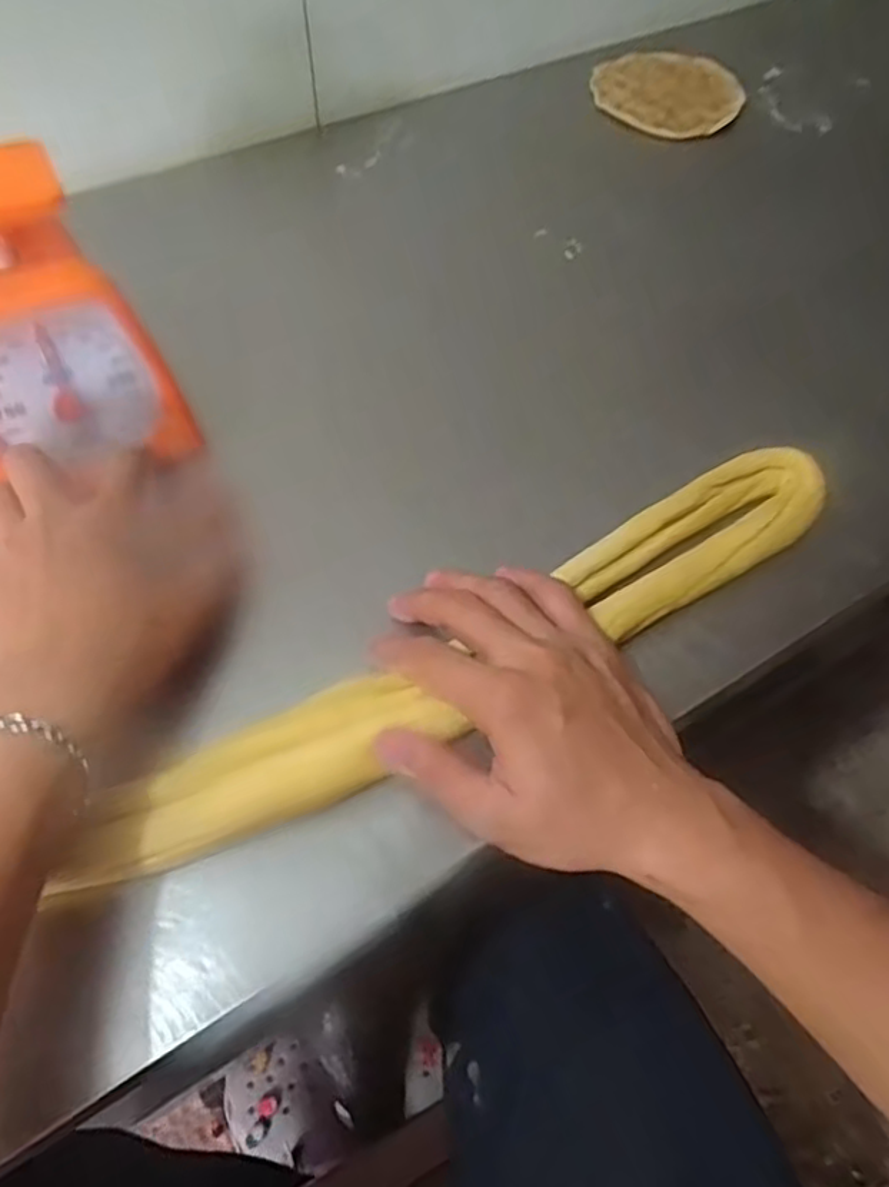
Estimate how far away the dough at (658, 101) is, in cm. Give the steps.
Edge pixels: (589, 82), (745, 103)
Real size ≈ 14.3 cm
Apparent size = √((745 - 589)² + (103 - 82)²) = 157 px
Focal length ≈ 800 px
Distance = focal length × real size / apparent size = 800 × 14.3 / 157 = 72.9 cm
